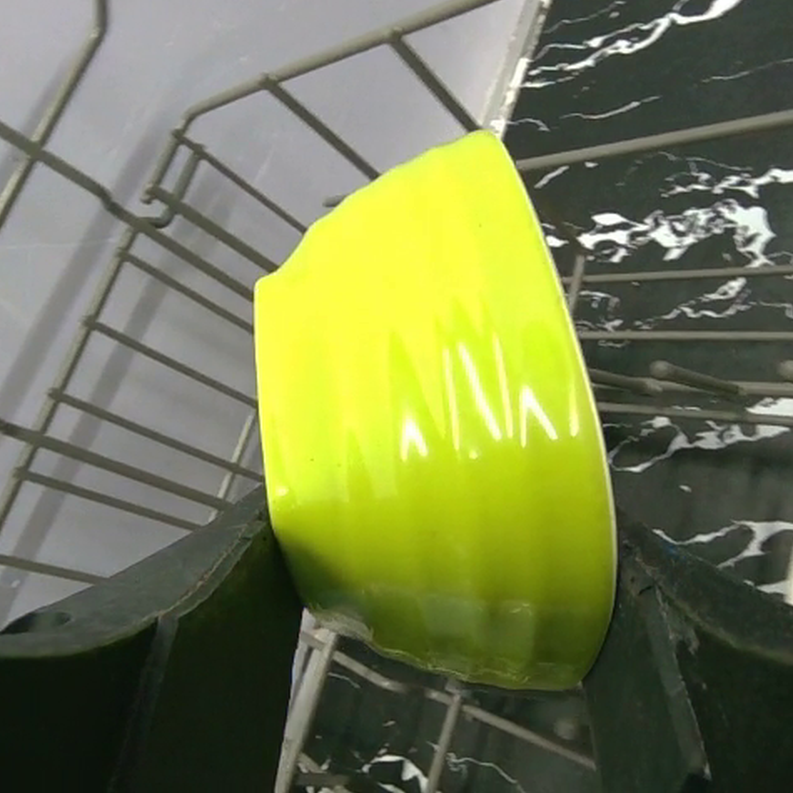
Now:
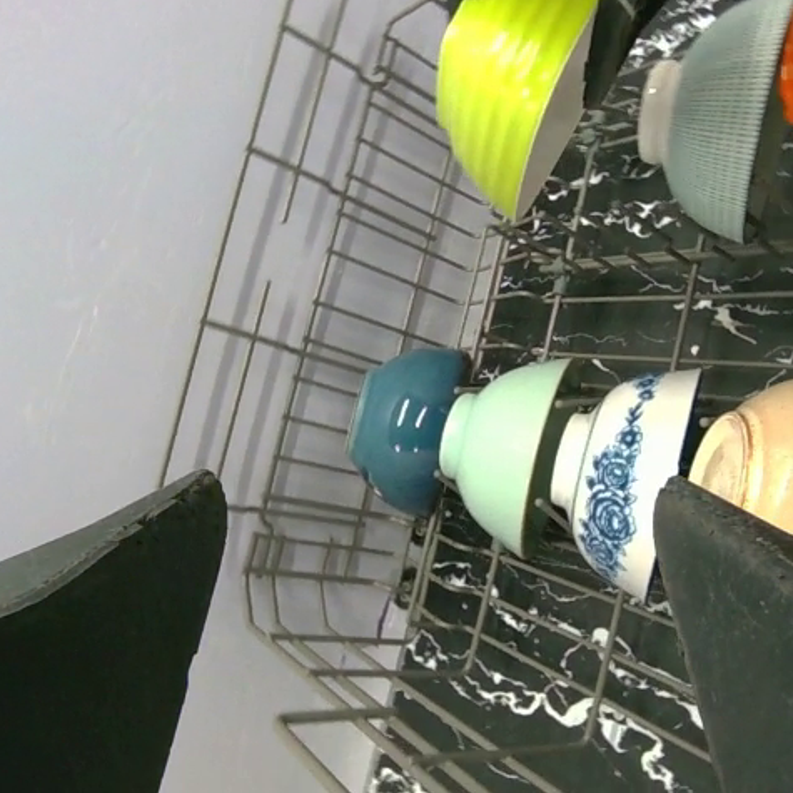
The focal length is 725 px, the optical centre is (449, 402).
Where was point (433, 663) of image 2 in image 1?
out of view
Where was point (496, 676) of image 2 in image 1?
out of view
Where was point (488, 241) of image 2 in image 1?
hidden
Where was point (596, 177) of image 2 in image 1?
hidden
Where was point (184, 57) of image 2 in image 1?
out of view
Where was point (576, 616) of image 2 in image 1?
out of view
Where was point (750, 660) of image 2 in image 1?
on the gripper
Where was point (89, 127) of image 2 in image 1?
out of view
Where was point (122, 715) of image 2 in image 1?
on the gripper
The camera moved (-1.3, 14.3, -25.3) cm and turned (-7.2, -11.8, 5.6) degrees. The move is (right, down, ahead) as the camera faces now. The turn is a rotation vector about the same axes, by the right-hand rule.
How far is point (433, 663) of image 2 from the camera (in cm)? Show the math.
Match in image 1: out of view, so can't triangulate
Depth ≈ 54.6 cm
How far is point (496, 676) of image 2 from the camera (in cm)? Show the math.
Match in image 1: out of view, so can't triangulate
Depth ≈ 49.6 cm
